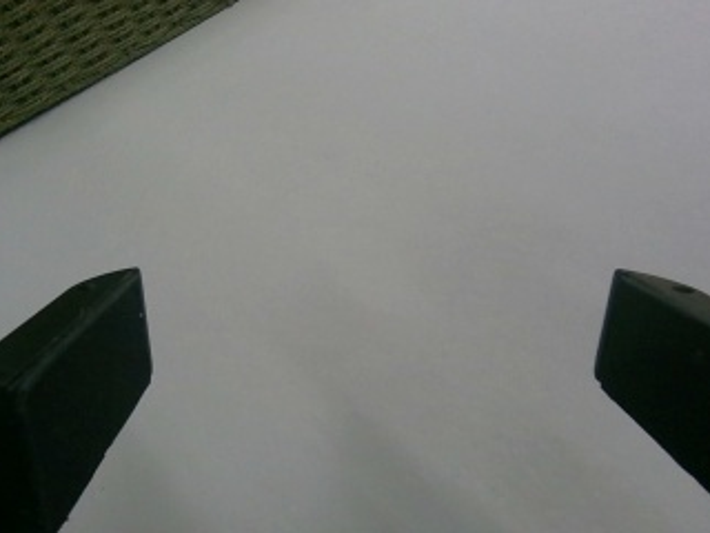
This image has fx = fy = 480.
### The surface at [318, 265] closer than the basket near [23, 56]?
Yes

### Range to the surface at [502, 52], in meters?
About 0.316 meters.

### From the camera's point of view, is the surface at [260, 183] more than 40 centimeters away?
No

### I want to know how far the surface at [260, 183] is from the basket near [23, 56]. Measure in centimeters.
Around 20.9 centimeters, point to point.

